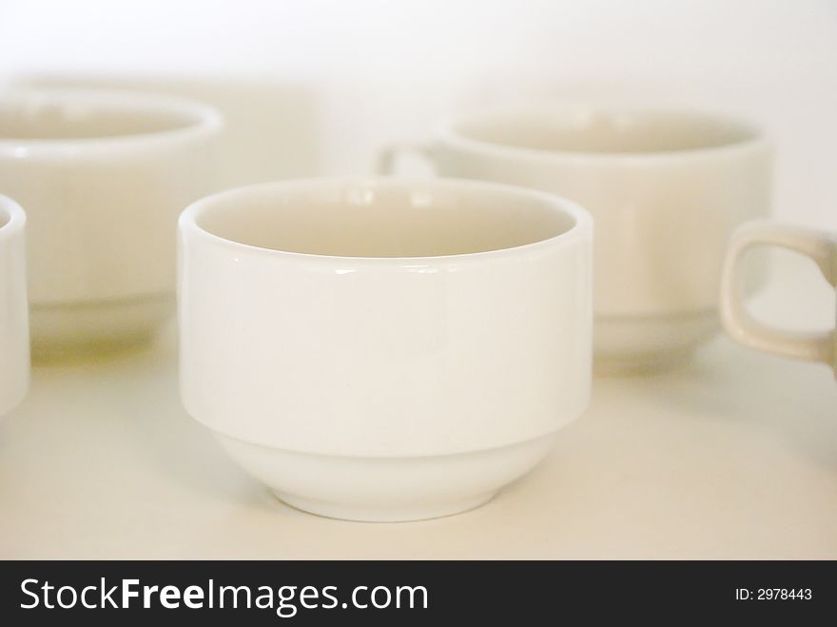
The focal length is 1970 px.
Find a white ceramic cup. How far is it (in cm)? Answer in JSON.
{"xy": [383, 338], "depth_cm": 37.1}
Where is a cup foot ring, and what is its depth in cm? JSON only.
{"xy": [381, 510], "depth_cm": 39.7}
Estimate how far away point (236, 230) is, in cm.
42.3
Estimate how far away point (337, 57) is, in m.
0.57
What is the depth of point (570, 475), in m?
0.43
